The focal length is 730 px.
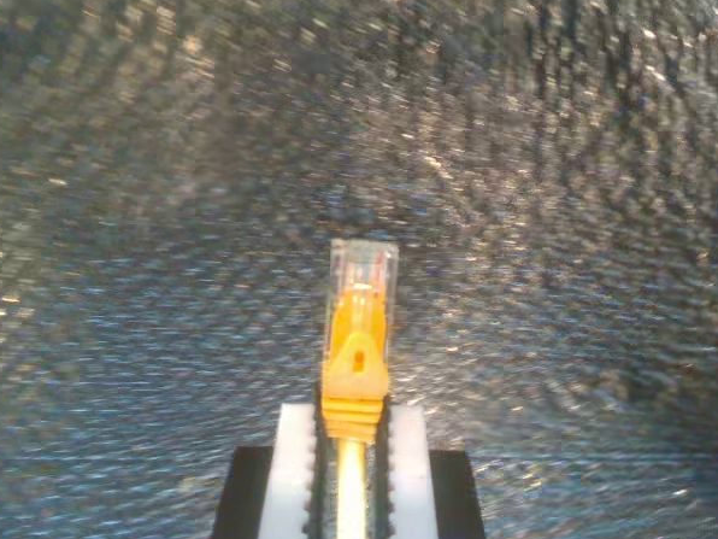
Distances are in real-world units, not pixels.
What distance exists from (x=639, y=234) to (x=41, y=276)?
0.272 meters

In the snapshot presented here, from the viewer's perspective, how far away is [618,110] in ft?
1.088

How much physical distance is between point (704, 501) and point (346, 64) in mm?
266

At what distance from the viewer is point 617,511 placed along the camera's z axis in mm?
352

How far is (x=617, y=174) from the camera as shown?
1.101ft

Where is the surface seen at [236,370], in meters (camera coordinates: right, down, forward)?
(-0.056, 0.047, 0.338)

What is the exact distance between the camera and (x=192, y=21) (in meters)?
0.320

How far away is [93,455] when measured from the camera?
0.338 metres

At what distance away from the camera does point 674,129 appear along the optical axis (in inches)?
13.13

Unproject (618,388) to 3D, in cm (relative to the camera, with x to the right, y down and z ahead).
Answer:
(12.1, 5.6, 34.6)

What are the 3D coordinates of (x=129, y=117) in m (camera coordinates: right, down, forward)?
(-0.101, -0.067, 0.325)

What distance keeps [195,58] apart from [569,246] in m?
0.188

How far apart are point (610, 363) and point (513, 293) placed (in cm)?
5.6

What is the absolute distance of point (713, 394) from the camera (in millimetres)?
348

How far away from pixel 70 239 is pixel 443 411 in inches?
7.37

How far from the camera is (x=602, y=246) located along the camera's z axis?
0.339 meters

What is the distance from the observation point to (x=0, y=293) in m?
0.332

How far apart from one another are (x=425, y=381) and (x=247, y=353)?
3.29 inches
